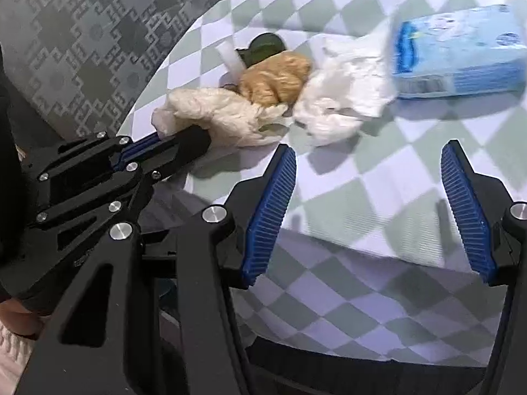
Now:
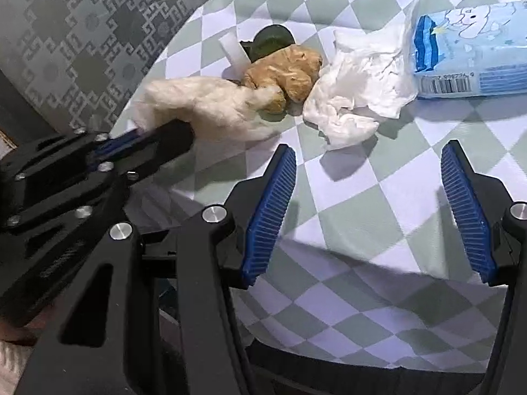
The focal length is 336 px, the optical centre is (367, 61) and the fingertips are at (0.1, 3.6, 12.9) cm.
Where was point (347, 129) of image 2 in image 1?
[330, 127]
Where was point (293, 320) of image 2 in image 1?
[286, 310]
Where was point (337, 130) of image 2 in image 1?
[323, 129]
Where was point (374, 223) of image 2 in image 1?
[354, 212]
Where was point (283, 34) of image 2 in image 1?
[276, 41]
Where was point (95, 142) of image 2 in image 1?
[118, 145]
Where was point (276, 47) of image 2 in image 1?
[269, 53]
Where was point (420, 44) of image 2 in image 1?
[401, 48]
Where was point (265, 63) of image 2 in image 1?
[258, 69]
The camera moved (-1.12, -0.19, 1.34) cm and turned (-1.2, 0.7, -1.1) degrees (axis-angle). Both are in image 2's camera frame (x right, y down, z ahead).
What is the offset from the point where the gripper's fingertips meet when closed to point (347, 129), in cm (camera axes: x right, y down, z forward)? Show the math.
In image 1: (330, 127)
Lens distortion: small
Without the rotation = (330, 127) rotated by (1.2, -0.7, 1.1) degrees = (325, 119)
Parallax in x = 325 - 347 = -22 px
Pixels from centre = 325 - 367 = -42 px
Depth = (focal length · move right - pixels from centre · move ahead) / parallax = (336 · (-1.12) - (-42) · 1.34) / (-22) = (-376.32 - (-56.28)) / (-22) = -320.04 / (-22) = 14.5 cm
Right of the camera = (x - centre x) · depth / focal length = (347 - 367) · 14.5 / 336 = -0.9 cm
Down from the camera = (y - centre y) · depth / focal length = (129 - 61) · 14.5 / 336 = 2.9 cm
Offset = (right, down, depth) - fingertips = (-0.9, 2.9, 14.5) - (0.1, 3.6, 12.9) = (-1.0, -0.7, 1.6) cm
Would closing now pinch that exact spot? no
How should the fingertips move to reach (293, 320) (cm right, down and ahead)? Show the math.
In image 1: (286, 310)
Lens distortion: too large to triangulate
Estimated depth ≈ 14.7 cm
Right of the camera ≈ -4.3 cm
Down from the camera ≈ 14.9 cm
Offset = (right, down, depth) - fingertips = (-4.3, 14.9, 14.7) - (0.1, 3.6, 12.9) = (-4.4, 11.3, 1.8) cm
Would closing now pinch that exact spot? no
